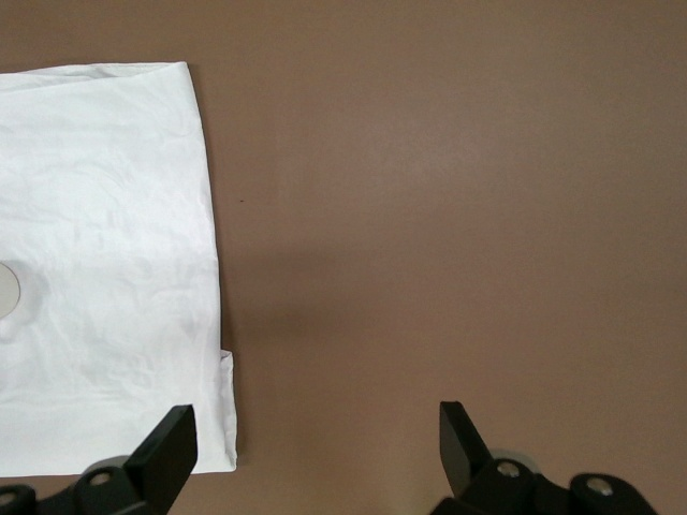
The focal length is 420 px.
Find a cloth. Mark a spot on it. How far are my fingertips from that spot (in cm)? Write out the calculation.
Where the fingertips would meet: at (318, 410), depth ≈ 16.4 cm
Cloth: at (111, 333), depth ≈ 60.9 cm
Ahead = object depth - fingertip depth = 60.9 - 16.4 = 44.5 cm
Right of the fingertips ≈ -33.6 cm
Down from the fingertips ≈ 5.0 cm
Straight-line distance = √(ahead² + right² + down²) = √(44.5² + (-33.6)² + 5.0²) = 56.0 cm
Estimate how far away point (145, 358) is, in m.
0.610
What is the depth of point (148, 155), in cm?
57.3
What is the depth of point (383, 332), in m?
0.612
